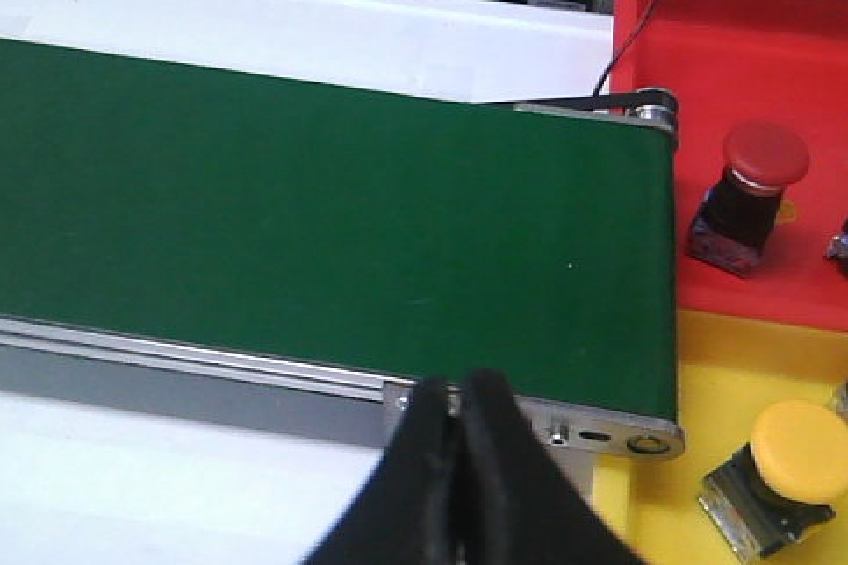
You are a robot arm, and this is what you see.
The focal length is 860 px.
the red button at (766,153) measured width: 4 cm
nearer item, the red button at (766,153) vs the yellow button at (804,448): The yellow button
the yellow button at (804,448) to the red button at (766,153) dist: 14 cm
